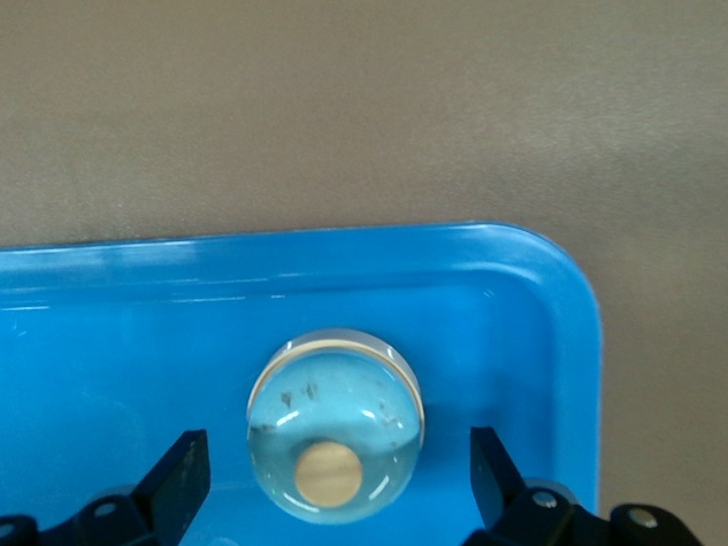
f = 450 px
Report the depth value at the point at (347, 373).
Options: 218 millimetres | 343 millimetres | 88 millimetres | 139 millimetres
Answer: 139 millimetres
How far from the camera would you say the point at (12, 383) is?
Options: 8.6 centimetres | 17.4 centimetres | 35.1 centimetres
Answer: 17.4 centimetres
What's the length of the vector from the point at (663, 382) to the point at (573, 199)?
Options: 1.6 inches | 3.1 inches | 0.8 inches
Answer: 3.1 inches
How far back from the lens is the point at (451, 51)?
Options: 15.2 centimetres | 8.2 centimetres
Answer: 15.2 centimetres
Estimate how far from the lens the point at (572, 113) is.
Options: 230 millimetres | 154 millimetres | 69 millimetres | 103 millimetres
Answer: 154 millimetres
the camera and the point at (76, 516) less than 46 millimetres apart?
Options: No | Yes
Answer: No
